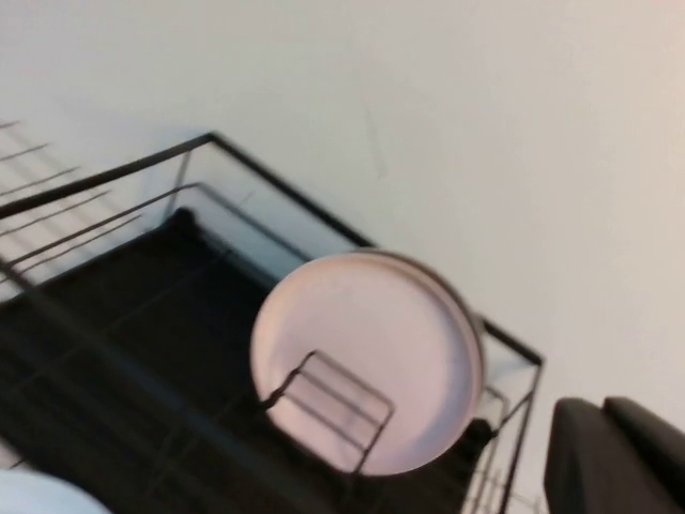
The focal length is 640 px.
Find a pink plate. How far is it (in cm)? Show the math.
Pixel: (364, 354)
Endpoints: (272, 292), (466, 427)
Apparent size = √((466 − 272)² + (427 − 292)²) = 236 px
Physical size ≈ 18.1 cm
Distance = focal length × physical size / apparent size = 640 × 18.1 / 236 = 49.1 cm
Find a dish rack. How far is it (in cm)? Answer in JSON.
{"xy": [108, 322], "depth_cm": 56.4}
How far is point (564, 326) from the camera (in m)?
0.60
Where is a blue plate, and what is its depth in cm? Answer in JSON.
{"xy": [32, 496], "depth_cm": 41.9}
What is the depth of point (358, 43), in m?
0.59
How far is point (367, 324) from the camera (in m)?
0.50
